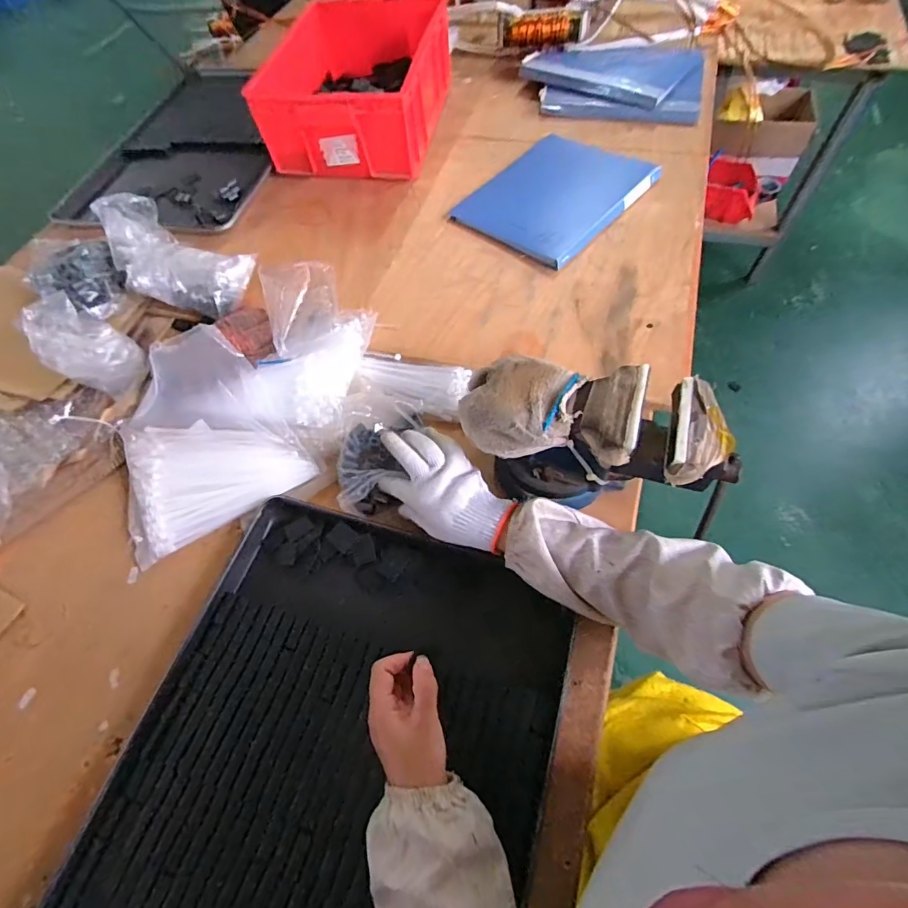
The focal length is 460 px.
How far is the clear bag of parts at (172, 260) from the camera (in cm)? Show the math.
Edges: (91, 207), (245, 293)
Actual size: about 28.5 cm
Apparent size = sqrt((245 - 91)^2 + (293 - 207)^2) = 176 px
Depth = focal length * actual size / apparent size = 460 * 28.5 / 176 = 74.5 cm
